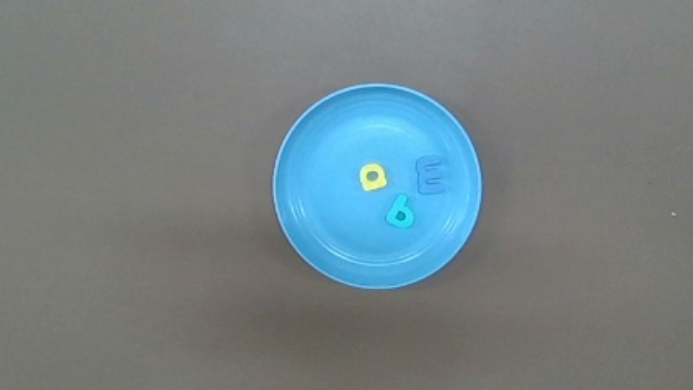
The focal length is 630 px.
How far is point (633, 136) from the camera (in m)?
0.612
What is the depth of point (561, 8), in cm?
59.1
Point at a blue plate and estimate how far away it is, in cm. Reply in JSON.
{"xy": [377, 170], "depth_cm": 61.3}
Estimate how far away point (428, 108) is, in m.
0.593
